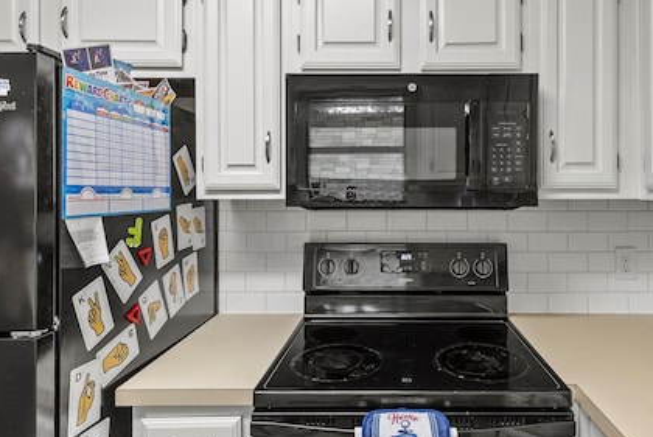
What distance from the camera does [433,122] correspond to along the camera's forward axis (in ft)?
5.18

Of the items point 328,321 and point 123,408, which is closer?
point 123,408

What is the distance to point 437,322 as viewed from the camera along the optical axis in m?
1.91

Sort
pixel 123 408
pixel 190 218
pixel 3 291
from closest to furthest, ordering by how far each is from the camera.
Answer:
pixel 3 291 → pixel 123 408 → pixel 190 218

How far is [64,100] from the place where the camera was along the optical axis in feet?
3.99

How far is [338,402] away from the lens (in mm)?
1351

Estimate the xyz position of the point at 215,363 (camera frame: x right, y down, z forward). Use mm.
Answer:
(-300, 397, 1581)

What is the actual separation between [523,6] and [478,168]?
0.55 meters

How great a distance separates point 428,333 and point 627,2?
1247 millimetres

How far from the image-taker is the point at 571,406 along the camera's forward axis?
1295mm

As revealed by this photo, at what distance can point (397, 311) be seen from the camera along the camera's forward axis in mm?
1941

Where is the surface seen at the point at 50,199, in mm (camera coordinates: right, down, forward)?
(-570, -42, 1212)

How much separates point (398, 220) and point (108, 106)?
1.06m

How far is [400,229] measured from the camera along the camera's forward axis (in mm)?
2010

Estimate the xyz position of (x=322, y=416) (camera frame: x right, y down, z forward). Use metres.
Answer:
(0.00, 0.47, 1.34)

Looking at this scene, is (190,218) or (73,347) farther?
(190,218)

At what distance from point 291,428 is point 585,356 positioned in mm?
838

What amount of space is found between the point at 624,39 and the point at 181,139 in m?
1.43

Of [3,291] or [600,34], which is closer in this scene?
[3,291]

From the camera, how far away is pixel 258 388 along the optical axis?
4.58ft

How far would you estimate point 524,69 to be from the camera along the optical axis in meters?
1.62

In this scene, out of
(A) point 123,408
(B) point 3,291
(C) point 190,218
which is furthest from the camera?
(C) point 190,218

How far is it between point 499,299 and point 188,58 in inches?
52.4
